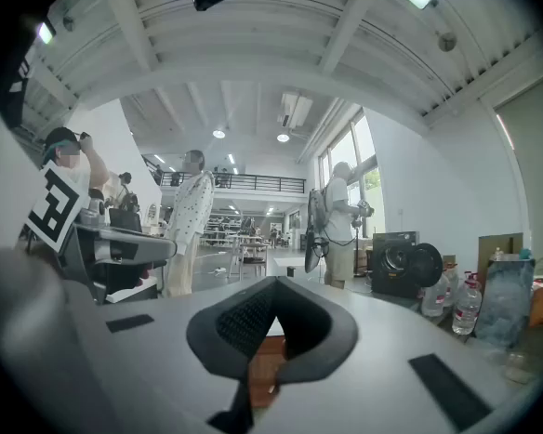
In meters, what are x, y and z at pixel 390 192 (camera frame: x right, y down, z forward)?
(2.278, -0.442, 2.174)

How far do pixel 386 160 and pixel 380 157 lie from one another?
0.571 feet

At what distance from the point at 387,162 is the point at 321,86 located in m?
2.120

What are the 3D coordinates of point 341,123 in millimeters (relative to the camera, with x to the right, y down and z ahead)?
(2254, -3039, 3690)

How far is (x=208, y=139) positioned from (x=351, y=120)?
6.162 meters

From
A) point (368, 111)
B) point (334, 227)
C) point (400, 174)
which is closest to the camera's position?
point (334, 227)

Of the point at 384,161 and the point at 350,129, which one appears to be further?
the point at 350,129

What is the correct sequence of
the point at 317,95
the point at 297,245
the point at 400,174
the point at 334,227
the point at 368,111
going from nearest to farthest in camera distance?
the point at 334,227 → the point at 400,174 → the point at 368,111 → the point at 317,95 → the point at 297,245

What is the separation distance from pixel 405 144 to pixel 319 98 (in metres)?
3.487

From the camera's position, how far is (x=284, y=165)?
6.674 meters

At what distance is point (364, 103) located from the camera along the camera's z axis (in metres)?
1.142

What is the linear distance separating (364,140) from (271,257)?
4369mm

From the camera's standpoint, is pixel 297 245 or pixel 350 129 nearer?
pixel 350 129

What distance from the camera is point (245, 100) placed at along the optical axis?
431.8 cm

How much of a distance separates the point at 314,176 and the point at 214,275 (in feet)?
17.018

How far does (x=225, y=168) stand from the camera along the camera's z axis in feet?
22.124

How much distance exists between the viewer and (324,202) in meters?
1.379

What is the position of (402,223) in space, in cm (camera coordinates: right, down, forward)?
(229.5, 14.8, 192.0)

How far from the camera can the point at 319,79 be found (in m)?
0.976

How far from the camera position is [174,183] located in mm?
6324

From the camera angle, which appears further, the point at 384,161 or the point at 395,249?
the point at 384,161

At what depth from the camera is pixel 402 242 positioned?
1381mm

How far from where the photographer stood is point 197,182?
1033 mm
